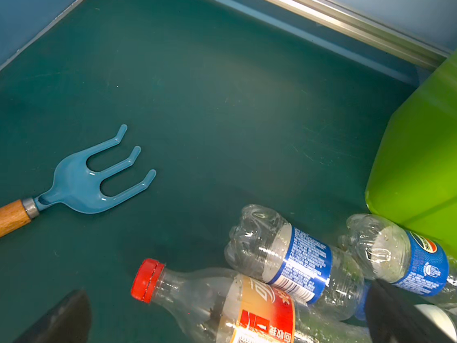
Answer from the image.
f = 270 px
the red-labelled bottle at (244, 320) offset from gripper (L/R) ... 16 mm right
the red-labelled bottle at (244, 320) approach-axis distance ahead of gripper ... 61 mm
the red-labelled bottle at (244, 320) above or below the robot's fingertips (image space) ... below
